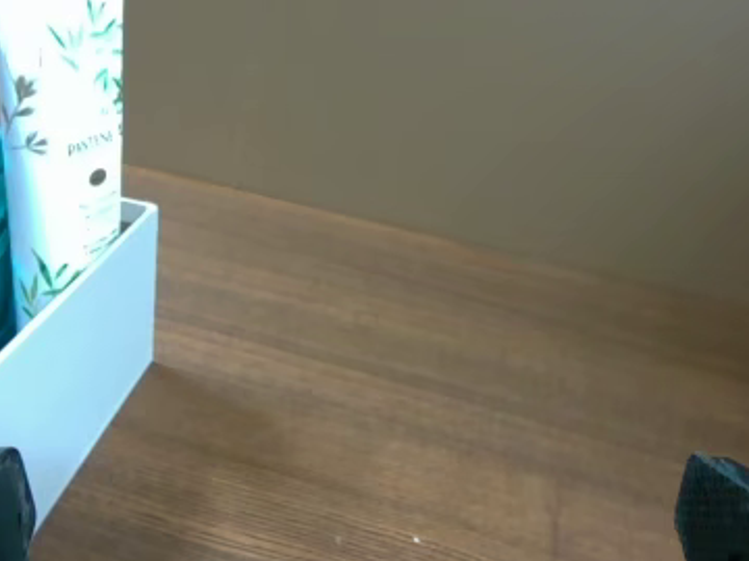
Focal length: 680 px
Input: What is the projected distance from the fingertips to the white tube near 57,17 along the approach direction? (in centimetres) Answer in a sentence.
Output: Only counting the approach direction, the white tube near 57,17 is forward of the fingertip plane by 21.4 centimetres.
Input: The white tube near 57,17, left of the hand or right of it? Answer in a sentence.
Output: Aligning the TCP with the white tube near 57,17 requires a shift to the left.
